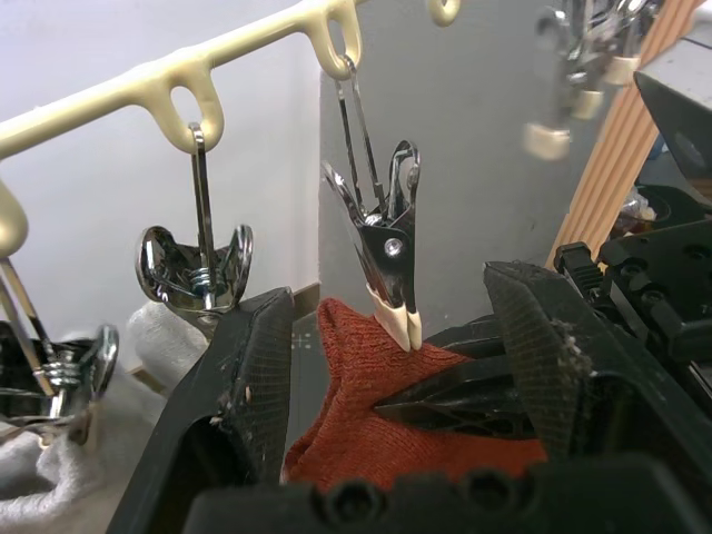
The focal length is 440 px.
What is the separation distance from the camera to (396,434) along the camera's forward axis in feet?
0.432

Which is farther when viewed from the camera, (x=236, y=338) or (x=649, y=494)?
(x=236, y=338)

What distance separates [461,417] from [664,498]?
0.073 meters

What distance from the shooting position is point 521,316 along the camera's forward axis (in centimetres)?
8.8

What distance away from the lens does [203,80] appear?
12.3 cm

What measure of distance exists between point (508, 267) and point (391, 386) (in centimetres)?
5.1

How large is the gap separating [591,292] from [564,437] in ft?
0.230

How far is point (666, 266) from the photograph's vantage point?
110 millimetres

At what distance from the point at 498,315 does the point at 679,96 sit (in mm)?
58

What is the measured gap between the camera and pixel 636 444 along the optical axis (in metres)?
0.064

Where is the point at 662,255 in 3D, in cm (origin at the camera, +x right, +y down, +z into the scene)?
(7.7, -0.3, 11.2)

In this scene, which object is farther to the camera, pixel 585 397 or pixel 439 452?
pixel 439 452

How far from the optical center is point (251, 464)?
0.225 feet

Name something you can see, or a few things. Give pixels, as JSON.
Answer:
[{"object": "metal clip", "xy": [389, 249]}]

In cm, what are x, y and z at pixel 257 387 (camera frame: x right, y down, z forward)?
(-1.8, 2.0, 7.4)

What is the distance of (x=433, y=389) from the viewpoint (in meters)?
0.124

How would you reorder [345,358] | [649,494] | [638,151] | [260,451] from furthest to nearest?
[638,151] → [345,358] → [260,451] → [649,494]

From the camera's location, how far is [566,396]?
0.070 metres
